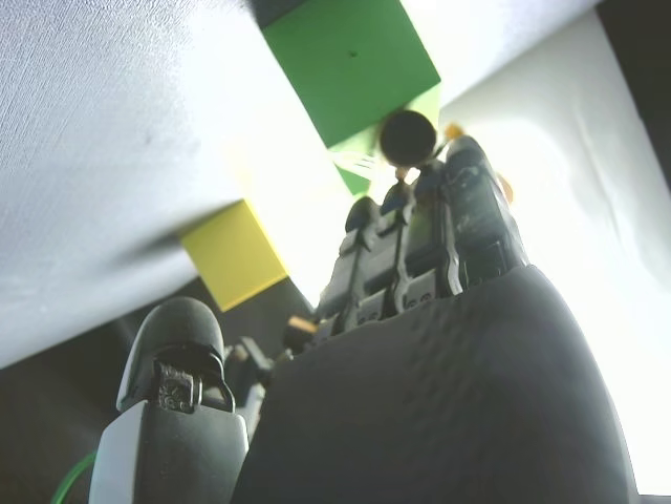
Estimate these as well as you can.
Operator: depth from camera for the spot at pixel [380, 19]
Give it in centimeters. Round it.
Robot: 15 centimeters
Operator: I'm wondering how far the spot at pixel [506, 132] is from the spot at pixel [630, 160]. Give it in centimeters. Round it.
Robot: 19 centimeters
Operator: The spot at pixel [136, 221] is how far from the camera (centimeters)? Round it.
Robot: 29 centimeters
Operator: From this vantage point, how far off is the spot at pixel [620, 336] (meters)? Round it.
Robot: 0.61 meters
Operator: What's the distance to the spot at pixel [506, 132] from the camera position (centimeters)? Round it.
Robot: 57 centimeters
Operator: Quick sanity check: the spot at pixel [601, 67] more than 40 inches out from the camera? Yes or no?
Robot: No
